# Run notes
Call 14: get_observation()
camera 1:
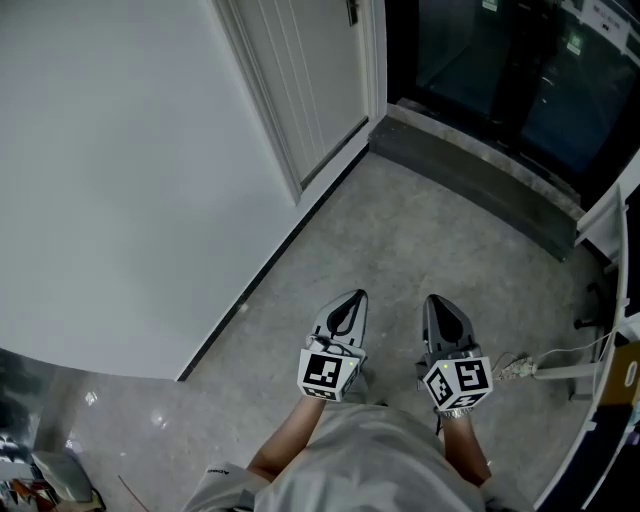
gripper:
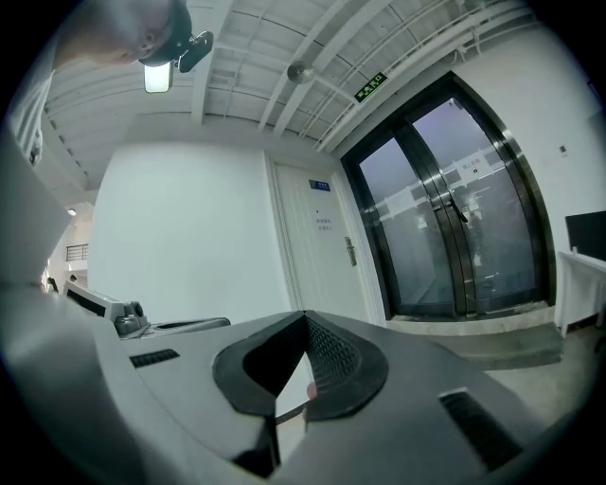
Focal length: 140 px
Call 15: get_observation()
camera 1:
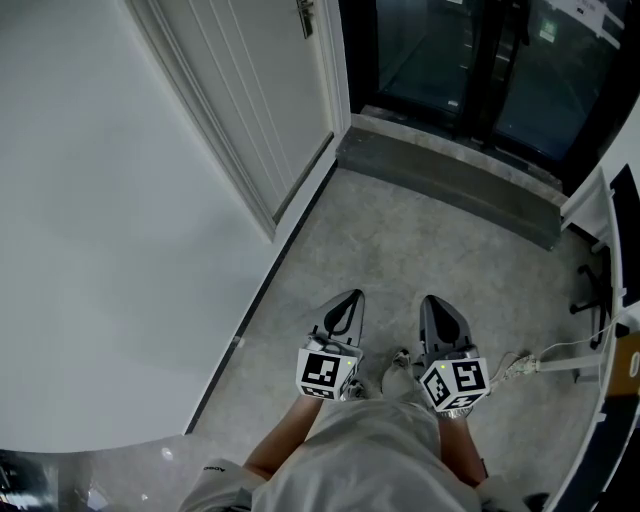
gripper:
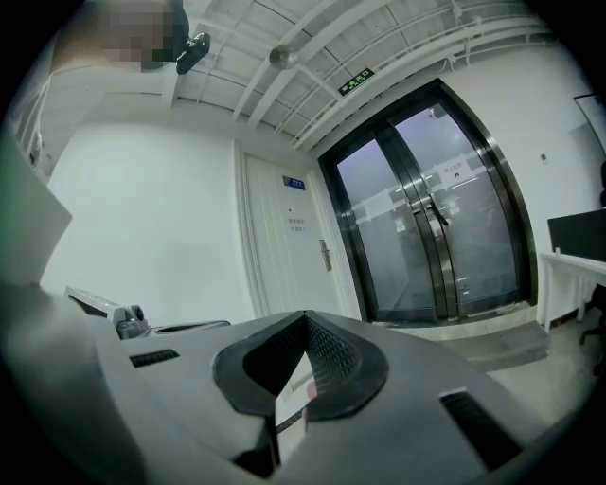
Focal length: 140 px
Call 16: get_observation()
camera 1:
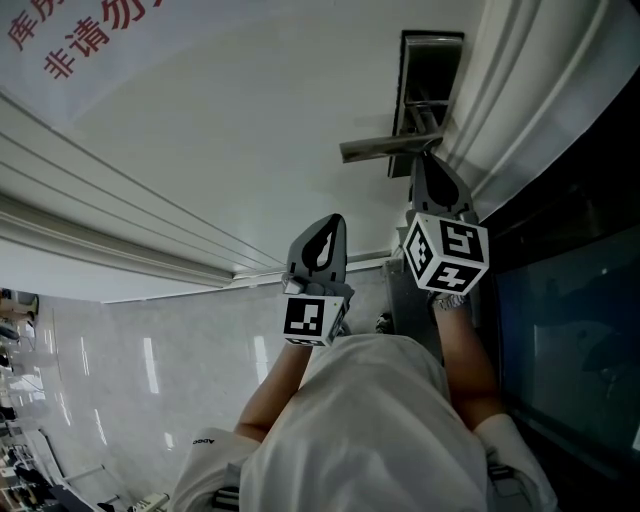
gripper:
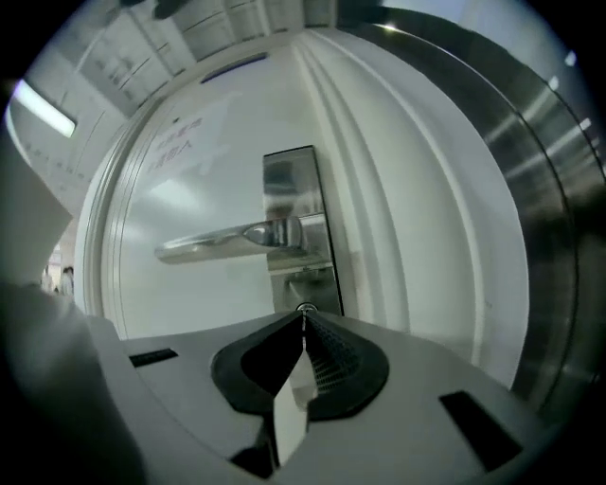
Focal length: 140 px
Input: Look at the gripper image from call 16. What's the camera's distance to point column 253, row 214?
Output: 0.5 feet.
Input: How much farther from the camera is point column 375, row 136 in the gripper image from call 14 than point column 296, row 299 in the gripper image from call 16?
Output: 4.4 feet.
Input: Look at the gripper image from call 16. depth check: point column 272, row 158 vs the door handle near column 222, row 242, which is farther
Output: Point column 272, row 158.
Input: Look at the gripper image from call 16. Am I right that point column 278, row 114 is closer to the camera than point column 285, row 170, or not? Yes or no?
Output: No.
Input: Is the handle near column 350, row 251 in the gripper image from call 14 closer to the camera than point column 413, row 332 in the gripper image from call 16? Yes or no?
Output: No.
